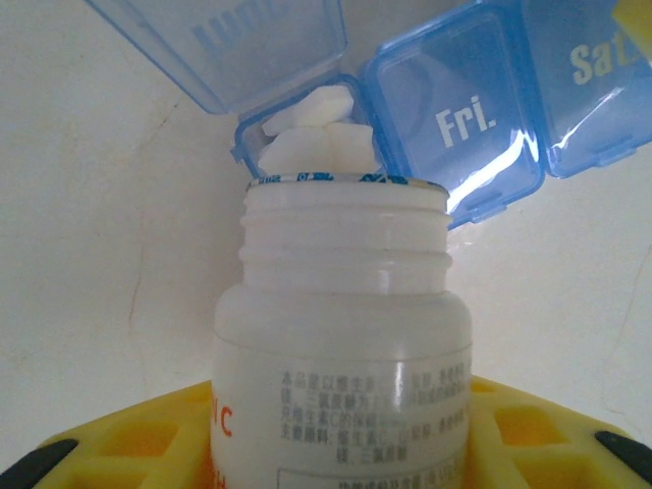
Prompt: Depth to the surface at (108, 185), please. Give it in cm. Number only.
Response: 10.1

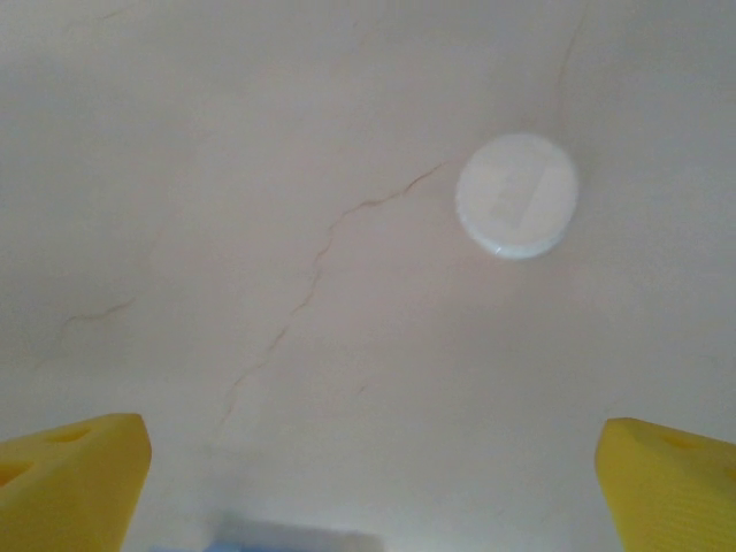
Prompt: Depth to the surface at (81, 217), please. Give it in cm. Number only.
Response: 33.7

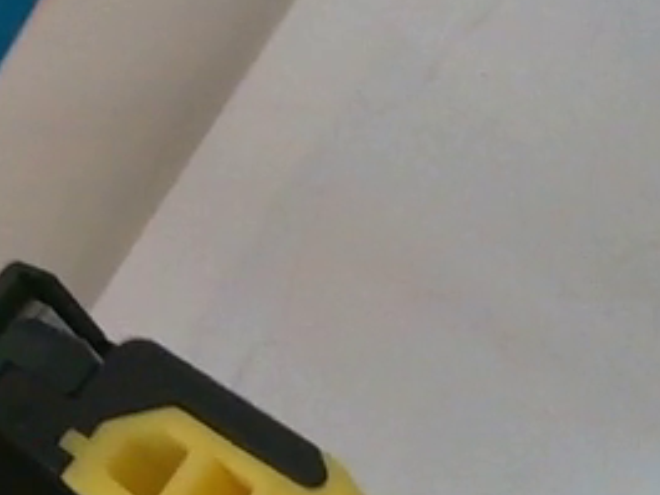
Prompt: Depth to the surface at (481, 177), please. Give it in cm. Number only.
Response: 47.7

